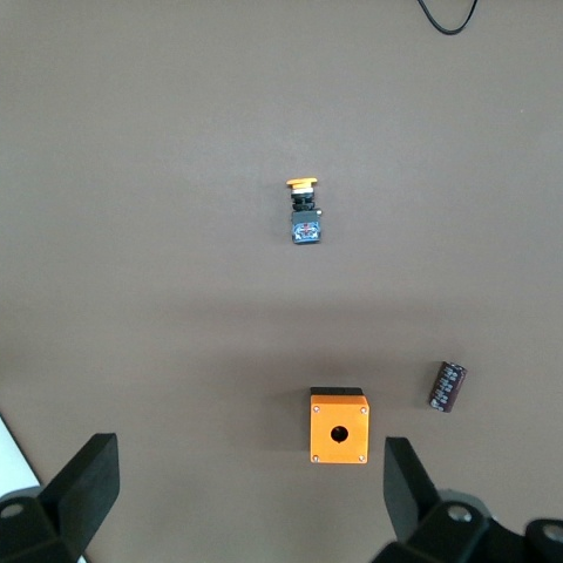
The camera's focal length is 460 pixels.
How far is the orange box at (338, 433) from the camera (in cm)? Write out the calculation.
True size ~ 9.6 cm
Edges: (338, 462), (340, 387)
Size in pixels = sqrt((340 - 338)**2 + (462 - 387)**2) = 75 px
Depth = focal length * true size / size in pixels = 460 * 9.6 / 75 = 58.9 cm
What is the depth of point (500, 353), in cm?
61.1
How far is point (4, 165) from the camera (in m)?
0.598
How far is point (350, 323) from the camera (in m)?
0.612
